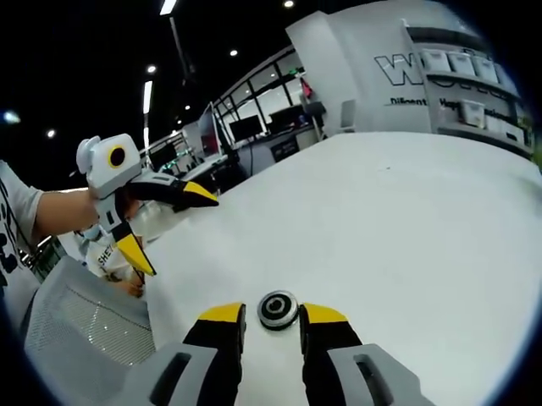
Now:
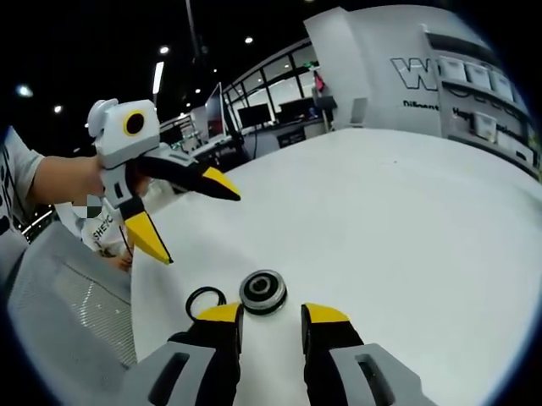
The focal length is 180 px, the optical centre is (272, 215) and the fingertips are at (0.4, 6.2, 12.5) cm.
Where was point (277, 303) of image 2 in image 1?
[291, 319]
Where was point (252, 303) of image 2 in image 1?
[269, 321]
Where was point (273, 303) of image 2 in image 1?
[287, 320]
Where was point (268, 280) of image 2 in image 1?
[282, 300]
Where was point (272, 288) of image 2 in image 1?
[286, 307]
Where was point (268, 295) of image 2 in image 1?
[282, 314]
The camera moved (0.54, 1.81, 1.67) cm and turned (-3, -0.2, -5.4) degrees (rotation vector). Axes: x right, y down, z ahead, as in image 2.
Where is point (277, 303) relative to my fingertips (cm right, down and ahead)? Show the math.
Match in image 1: (291, 319)
Lens distortion: too large to triangulate
Depth by eye ≈ 13.8 cm
Right of the camera ≈ 0.4 cm
Down from the camera ≈ 7.3 cm
Offset = (right, down, depth) - fingertips = (0.4, 7.3, 13.8) - (0.4, 6.2, 12.5) = (0.0, 1.1, 1.3) cm
Between the fingers? maybe
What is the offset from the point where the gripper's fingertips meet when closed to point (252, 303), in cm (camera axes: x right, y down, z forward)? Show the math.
Match in image 1: (269, 321)
Lens distortion: too large to triangulate
Depth by eye ≈ 13.6 cm
Right of the camera ≈ -1.6 cm
Down from the camera ≈ 7.3 cm
Offset = (right, down, depth) - fingertips = (-1.6, 7.3, 13.6) - (0.4, 6.2, 12.5) = (-2.0, 1.1, 1.1) cm
Between the fingers? maybe
